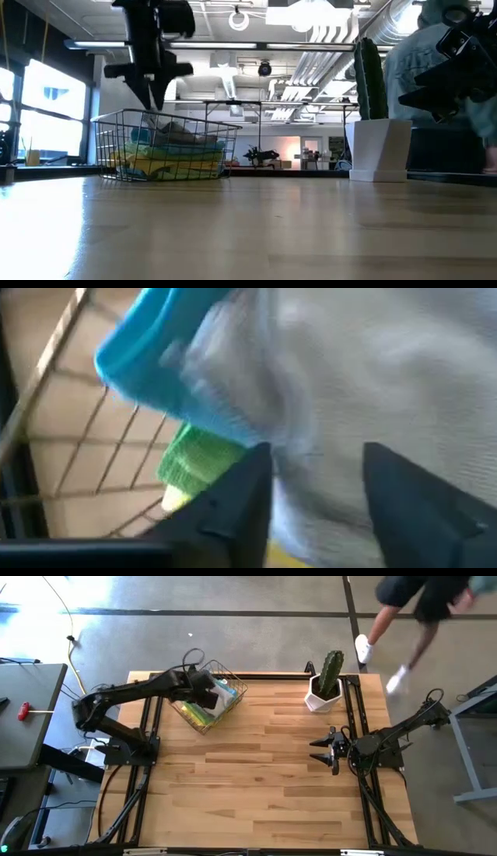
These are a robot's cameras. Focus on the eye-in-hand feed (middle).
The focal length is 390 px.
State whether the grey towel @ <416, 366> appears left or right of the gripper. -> right
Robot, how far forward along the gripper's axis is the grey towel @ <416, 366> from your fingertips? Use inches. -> 2.4 in
